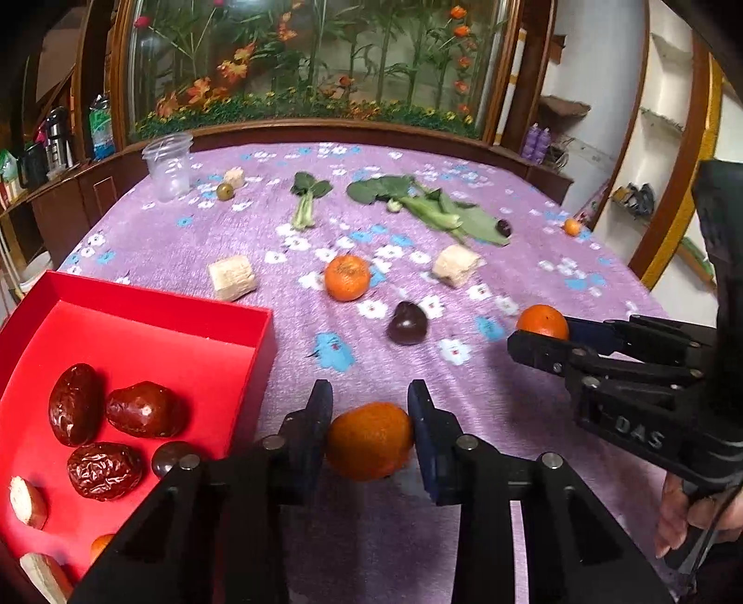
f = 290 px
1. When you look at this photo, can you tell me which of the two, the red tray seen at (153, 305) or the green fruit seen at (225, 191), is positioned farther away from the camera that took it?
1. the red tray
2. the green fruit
2
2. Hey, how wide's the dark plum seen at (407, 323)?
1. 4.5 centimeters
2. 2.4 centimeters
2
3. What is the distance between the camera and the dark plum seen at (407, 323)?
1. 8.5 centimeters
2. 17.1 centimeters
2
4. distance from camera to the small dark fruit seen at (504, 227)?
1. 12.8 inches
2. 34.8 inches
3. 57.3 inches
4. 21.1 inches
1
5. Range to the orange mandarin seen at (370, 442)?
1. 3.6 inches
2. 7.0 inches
1
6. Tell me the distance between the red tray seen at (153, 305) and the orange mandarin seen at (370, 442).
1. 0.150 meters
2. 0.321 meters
1
